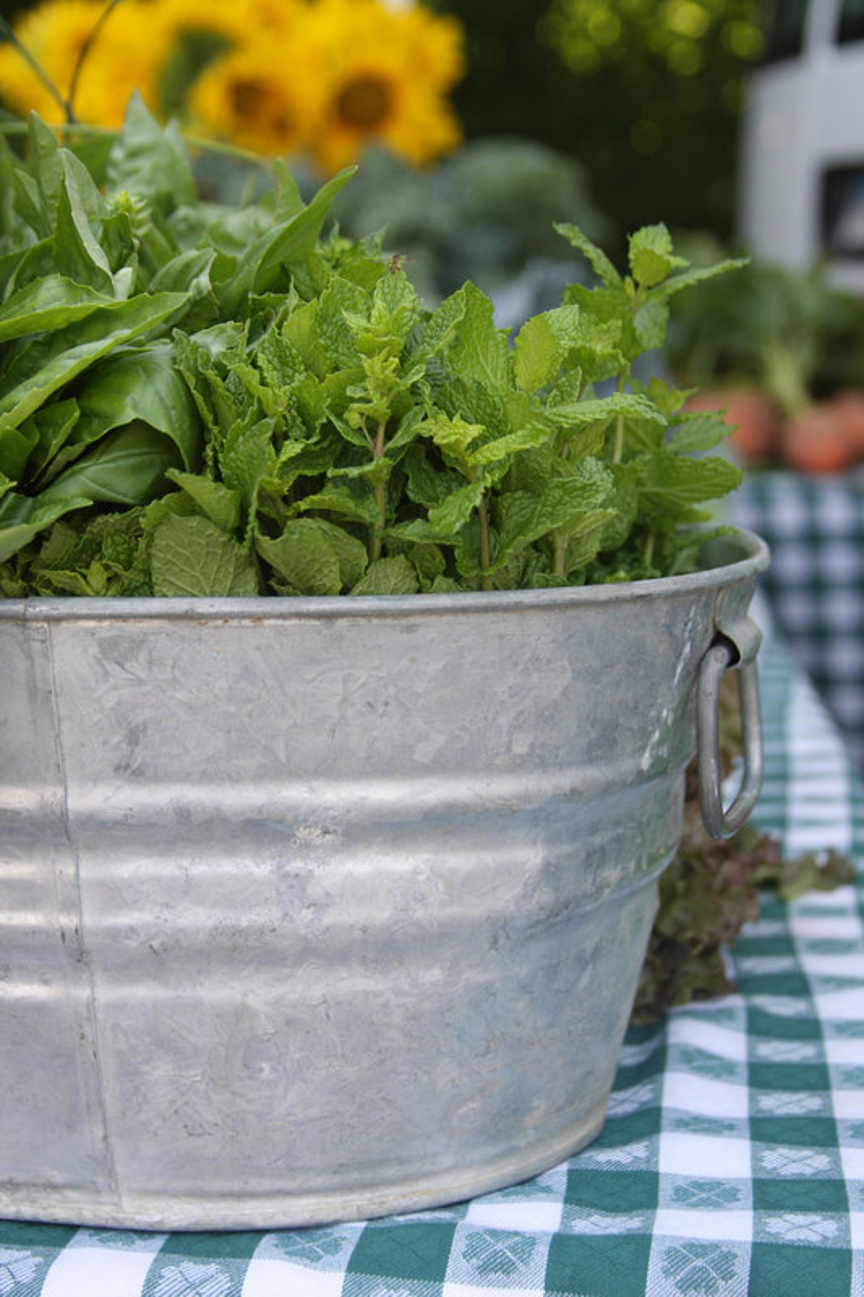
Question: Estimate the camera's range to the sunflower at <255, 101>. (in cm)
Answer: roughly 176.8 cm

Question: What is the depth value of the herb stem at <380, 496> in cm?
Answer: roughly 80.1 cm

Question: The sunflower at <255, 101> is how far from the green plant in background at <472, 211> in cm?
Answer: roughly 20.5 cm

